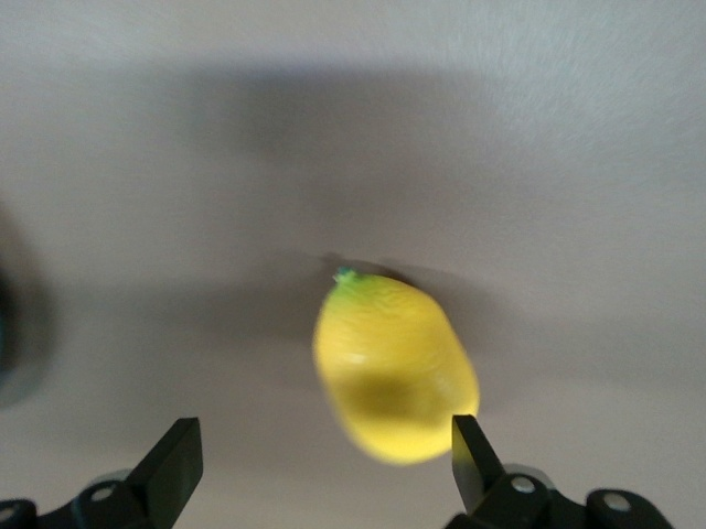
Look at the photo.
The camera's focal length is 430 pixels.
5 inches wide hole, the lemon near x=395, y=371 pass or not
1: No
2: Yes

2: Yes

